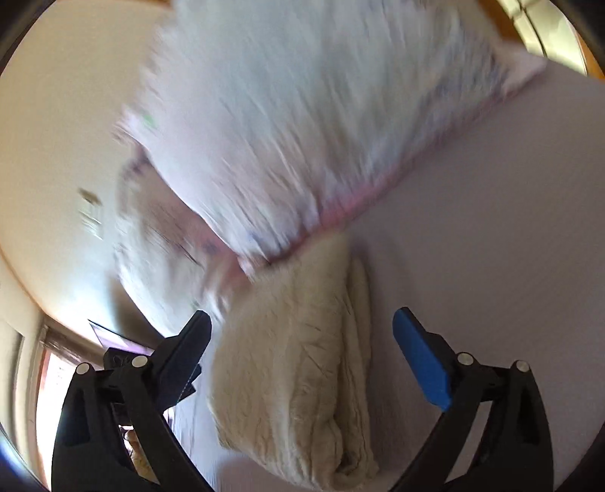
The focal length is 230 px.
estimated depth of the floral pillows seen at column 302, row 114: 152 mm
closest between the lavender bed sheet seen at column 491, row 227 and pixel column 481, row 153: the lavender bed sheet seen at column 491, row 227
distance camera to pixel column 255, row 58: 123 mm
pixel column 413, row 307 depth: 151 mm
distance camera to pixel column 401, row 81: 123 mm
